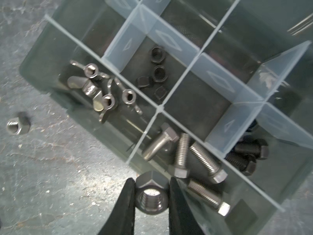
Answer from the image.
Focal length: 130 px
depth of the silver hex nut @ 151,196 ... 94 millimeters
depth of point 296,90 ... 174 millimeters
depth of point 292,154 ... 151 millimeters
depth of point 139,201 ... 90 millimeters
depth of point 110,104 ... 174 millimeters
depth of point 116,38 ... 123 millimeters
